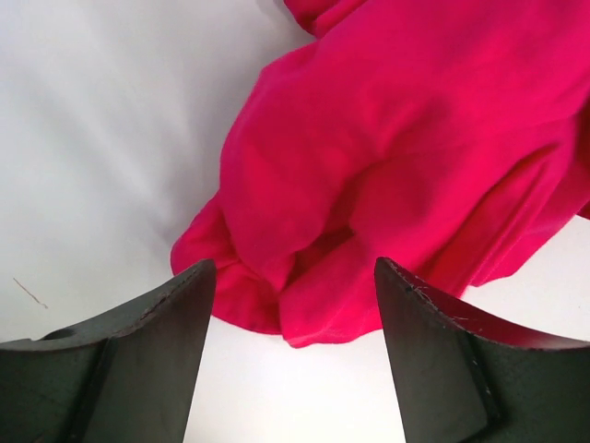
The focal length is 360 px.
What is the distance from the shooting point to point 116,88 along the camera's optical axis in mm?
190

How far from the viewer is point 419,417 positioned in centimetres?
9.9

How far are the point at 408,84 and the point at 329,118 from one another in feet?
0.114

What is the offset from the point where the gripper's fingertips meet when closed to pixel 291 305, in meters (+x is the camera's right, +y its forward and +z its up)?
(-0.002, 0.048, -0.026)

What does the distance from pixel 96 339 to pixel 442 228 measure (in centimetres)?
14.7

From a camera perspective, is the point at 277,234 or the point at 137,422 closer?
the point at 137,422

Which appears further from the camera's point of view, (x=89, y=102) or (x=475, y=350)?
(x=89, y=102)

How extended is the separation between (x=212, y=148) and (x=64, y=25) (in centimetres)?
9.2

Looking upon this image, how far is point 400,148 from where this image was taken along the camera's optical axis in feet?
0.529

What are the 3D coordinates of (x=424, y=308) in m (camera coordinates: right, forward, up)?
(0.033, 0.095, -0.022)

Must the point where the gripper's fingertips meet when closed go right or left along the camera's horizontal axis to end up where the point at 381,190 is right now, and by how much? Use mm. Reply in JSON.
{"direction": "right", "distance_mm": 41}

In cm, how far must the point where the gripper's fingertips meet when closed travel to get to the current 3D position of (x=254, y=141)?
6.3

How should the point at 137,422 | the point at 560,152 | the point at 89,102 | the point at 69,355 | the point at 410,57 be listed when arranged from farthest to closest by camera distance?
the point at 89,102, the point at 560,152, the point at 410,57, the point at 137,422, the point at 69,355

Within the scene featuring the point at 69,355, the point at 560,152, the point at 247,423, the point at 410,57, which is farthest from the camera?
the point at 247,423

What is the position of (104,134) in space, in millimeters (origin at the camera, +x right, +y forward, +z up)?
(-106, 195, 49)

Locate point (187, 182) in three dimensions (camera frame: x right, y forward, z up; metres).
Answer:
(-0.064, 0.209, 0.024)

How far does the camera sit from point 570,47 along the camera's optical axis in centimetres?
14.2

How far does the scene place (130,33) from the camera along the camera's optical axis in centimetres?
18.4

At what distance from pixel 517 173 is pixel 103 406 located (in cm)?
17.9

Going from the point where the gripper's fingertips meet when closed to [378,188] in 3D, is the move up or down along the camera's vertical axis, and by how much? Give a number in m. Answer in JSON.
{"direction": "up", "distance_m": 0.034}

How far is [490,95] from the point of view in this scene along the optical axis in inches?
5.74

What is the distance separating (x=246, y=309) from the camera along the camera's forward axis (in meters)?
0.203

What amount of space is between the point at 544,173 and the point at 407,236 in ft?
0.231

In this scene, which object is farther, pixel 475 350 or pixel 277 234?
pixel 277 234

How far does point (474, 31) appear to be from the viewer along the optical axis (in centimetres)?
13.9

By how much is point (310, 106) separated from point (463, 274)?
11.1 centimetres

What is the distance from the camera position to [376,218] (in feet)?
0.560
